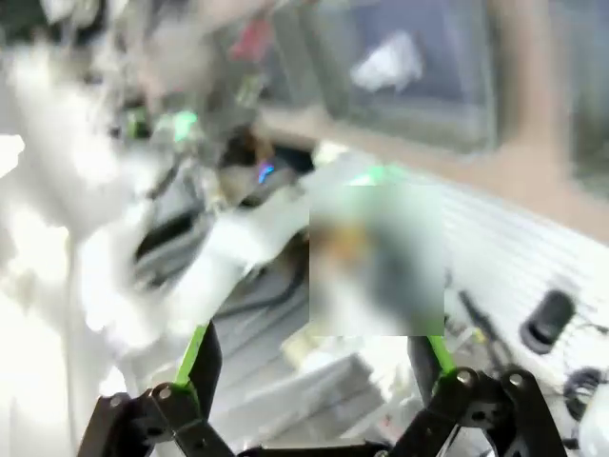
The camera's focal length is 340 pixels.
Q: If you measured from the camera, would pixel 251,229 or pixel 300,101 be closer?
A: Pixel 300,101 is nearer the lens.
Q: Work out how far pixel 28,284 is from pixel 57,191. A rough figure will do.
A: 8 ft or so.
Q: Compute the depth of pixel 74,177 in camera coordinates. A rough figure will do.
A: I'd estimate 14 ft.
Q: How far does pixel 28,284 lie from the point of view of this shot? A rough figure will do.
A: 7 ft or so.
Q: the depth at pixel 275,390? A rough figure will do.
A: It's 10 ft away.
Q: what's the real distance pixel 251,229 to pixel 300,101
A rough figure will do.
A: Around 1 ft, point to point.
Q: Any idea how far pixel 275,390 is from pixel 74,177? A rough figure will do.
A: It comes to 13 ft.
